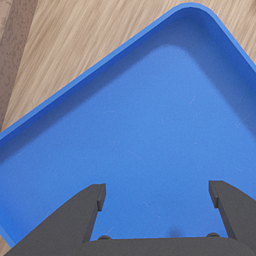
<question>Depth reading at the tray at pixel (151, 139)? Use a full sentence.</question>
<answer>The tray at pixel (151, 139) lies at roughly 192 mm from the camera.</answer>
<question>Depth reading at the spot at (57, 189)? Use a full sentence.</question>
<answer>The spot at (57, 189) lies at roughly 186 mm from the camera.</answer>
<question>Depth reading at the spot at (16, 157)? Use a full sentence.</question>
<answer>The spot at (16, 157) lies at roughly 186 mm from the camera.</answer>
